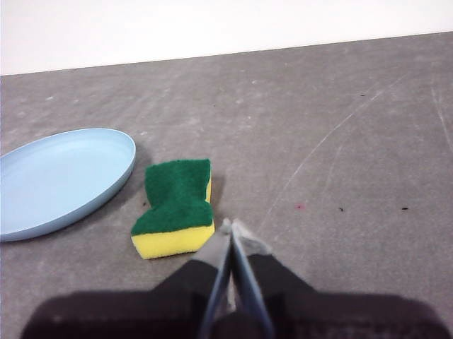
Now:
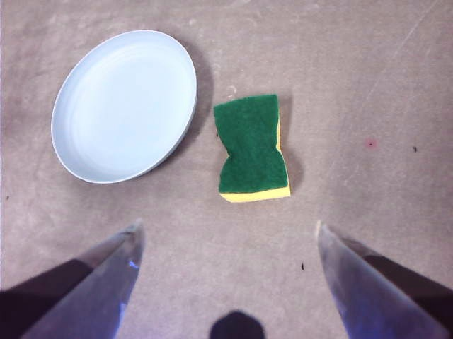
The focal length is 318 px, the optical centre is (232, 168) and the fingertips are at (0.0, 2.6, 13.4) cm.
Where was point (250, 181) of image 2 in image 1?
[171, 219]
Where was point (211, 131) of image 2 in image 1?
[138, 201]
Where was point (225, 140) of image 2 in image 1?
[151, 194]
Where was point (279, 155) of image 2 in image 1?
[207, 203]
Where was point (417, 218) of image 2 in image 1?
[356, 267]
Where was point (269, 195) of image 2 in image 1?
[189, 240]
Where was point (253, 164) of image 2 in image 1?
[176, 206]
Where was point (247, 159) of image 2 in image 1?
[172, 203]
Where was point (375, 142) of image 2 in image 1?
[303, 205]
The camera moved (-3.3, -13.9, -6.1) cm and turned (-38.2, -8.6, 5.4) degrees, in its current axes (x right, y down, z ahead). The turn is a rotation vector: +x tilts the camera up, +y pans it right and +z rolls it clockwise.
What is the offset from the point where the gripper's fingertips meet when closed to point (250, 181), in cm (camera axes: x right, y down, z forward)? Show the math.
Same point in image 1: (171, 219)
Lens distortion: small
Without the rotation = (171, 219) rotated by (38.2, 8.6, -5.4) degrees = (211, -4)
Shift in y = -4 - 181 = -185 px
Pixels from centre = -4 - 168 = -172 px
Depth = (focal length × move down - pixels from centre × move ahead) / shift = (318 × (-13.9) - (-172) × (-6.1)) / (-185) = (-4420.2 - 1049.2) / (-185) = -5469.4 / (-185) = 29.6 cm
Right of the camera = (x - centre x) × depth / focal length = (250 - 232) × 29.6 / 318 = 1.7 cm
Down from the camera = (y - centre y) × depth / focal length = (181 - 168) × 29.6 / 318 = 1.2 cm
Offset = (right, down, depth) - fingertips = (1.7, 1.2, 29.6) - (0.0, 2.6, 13.4) = (1.7, -1.4, 16.2) cm
Would the fingertips close on that exact spot? no
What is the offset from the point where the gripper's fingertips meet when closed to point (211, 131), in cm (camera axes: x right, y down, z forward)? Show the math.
Same point in image 1: (138, 201)
Lens distortion: small
Without the rotation = (138, 201) rotated by (38.2, 8.6, -5.4) degrees = (172, -21)
Shift in y = -21 - 131 = -152 px
Pixels from centre = -21 - 168 = -189 px
Depth = (focal length × move down - pixels from centre × move ahead) / shift = (318 × (-13.9) - (-189) × (-6.1)) / (-152) = (-4420.2 - 1152.9) / (-152) = -5573.1 / (-152) = 36.7 cm
Right of the camera = (x - centre x) × depth / focal length = (211 - 232) × 36.7 / 318 = -2.4 cm
Down from the camera = (y - centre y) × depth / focal length = (131 - 168) × 36.7 / 318 = -4.3 cm
Offset = (right, down, depth) - fingertips = (-2.4, -4.3, 36.7) - (0.0, 2.6, 13.4) = (-2.4, -6.9, 23.3) cm
Would the fingertips close on that exact spot? no
